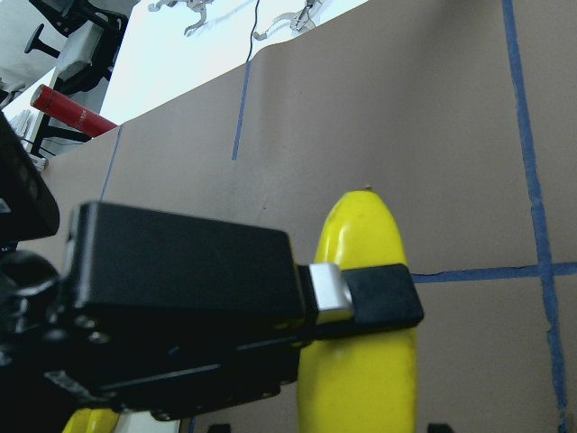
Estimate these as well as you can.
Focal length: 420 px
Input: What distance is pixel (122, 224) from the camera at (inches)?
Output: Around 4.0 inches
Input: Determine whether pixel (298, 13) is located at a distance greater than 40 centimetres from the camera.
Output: Yes
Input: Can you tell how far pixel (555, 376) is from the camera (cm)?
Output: Around 31.1 centimetres
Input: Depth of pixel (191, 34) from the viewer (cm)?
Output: Around 111.1 centimetres
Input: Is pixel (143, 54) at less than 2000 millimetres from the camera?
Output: Yes
